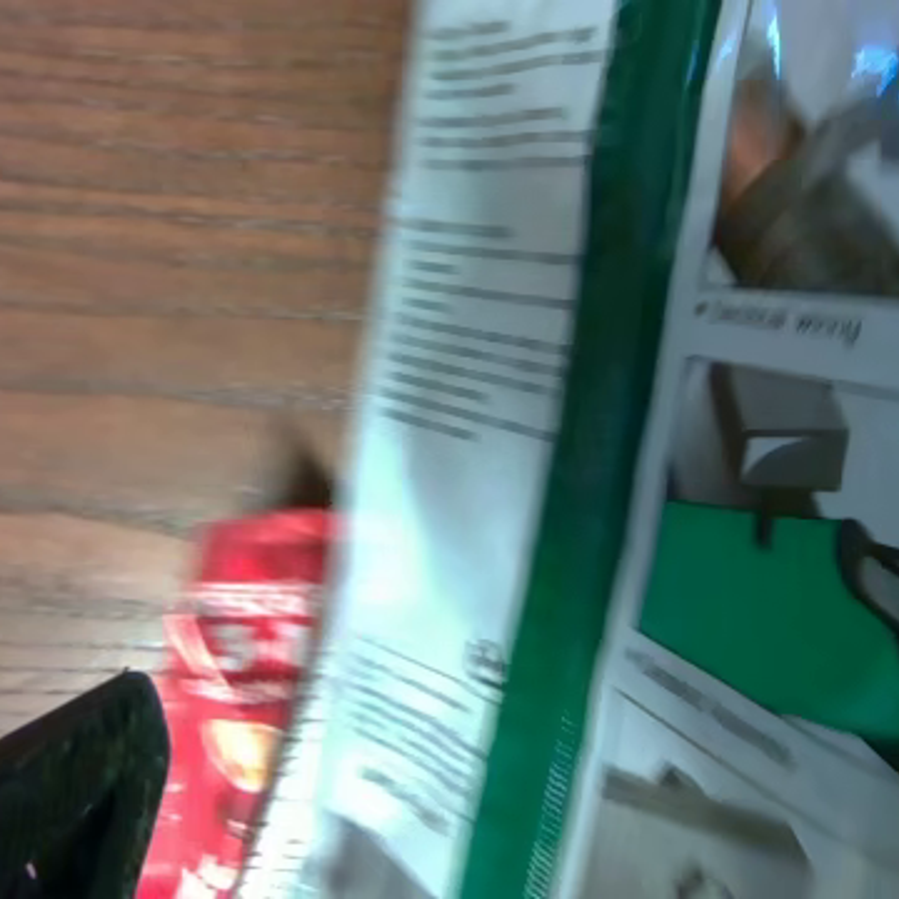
Prompt: Tell the distance of the fingers tips to the packet near (765, 253). (in centimetres) Answer in a sentence.
Response: Distance from the claw tips to the packet near (765, 253) is estimated at 8.6 cm.

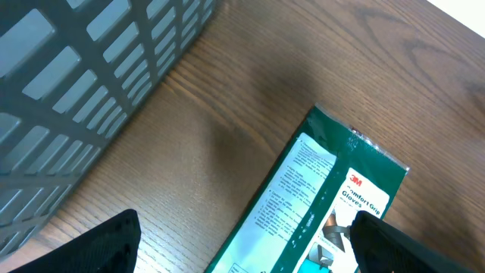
Prompt: Tell the distance of the fingers tips to the green glove pack. (in centimetres) Answer in a sentence.
Response: Distance from the claw tips to the green glove pack is estimated at 21.2 cm.

